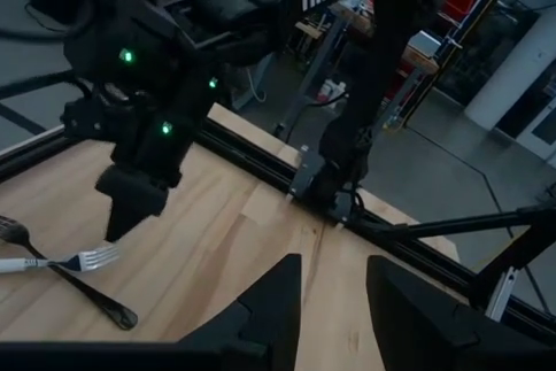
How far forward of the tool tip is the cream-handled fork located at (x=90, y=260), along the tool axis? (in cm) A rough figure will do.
26

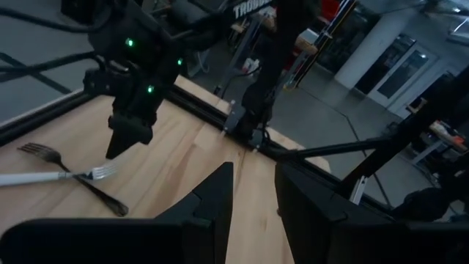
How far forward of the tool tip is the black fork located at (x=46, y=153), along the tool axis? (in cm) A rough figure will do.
25

